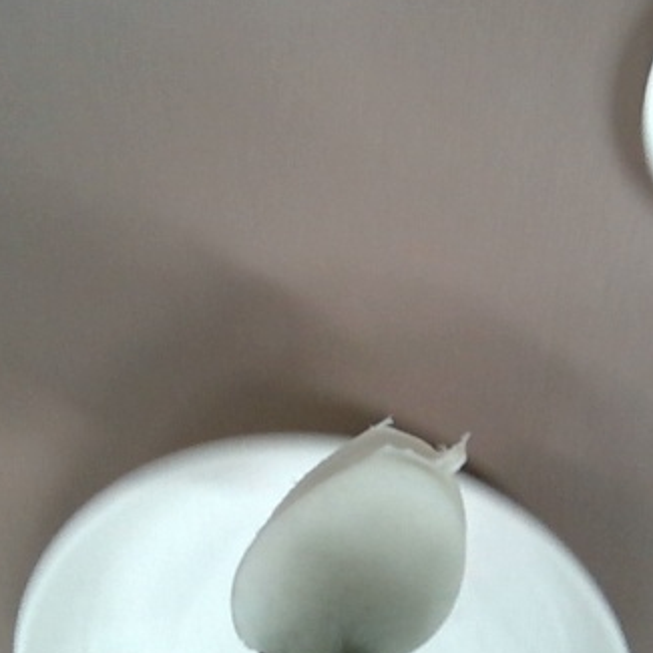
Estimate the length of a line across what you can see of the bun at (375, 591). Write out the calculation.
Physical size ≈ 3.4 cm
Edges: (278, 508), (429, 637)
Apparent size = √((429 - 278)² + (637 - 508)²) = 199 px
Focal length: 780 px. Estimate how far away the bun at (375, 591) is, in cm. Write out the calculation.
Depth = focal length · physical size / apparent size = 780 · 3.4 / 199 = 13.3 cm
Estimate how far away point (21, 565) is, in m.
0.262
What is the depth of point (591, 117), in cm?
20.0
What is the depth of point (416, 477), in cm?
12.8
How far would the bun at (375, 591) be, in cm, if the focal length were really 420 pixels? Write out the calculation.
Depth = focal length · physical size / apparent size = 420 · 3.4 / 199 = 7.2 cm
